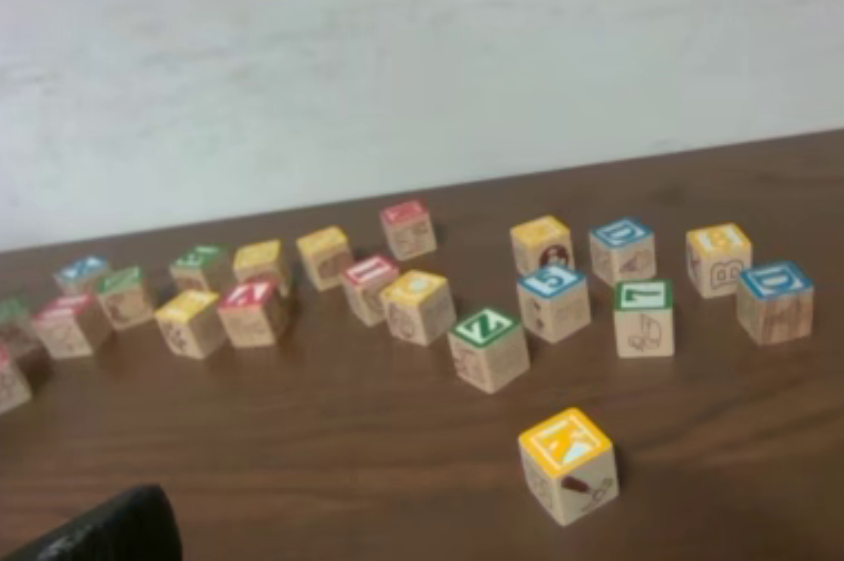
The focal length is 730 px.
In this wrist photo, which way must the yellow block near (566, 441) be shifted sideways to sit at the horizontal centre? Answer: left
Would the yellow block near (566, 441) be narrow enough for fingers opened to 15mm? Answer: no
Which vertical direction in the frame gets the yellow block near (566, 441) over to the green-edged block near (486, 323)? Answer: up
